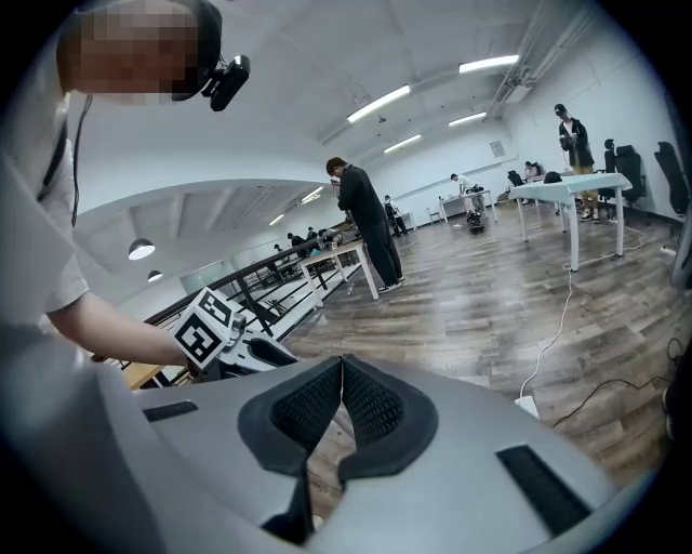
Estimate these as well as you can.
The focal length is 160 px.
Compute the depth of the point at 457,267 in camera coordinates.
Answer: 187.0 cm.
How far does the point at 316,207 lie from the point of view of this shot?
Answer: 631.8 cm.
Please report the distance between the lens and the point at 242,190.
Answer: 452.7 cm.
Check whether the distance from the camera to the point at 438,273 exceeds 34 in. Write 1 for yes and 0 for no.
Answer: 1
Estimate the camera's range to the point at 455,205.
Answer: 538.7 cm.
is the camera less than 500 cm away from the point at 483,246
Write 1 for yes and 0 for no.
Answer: 1
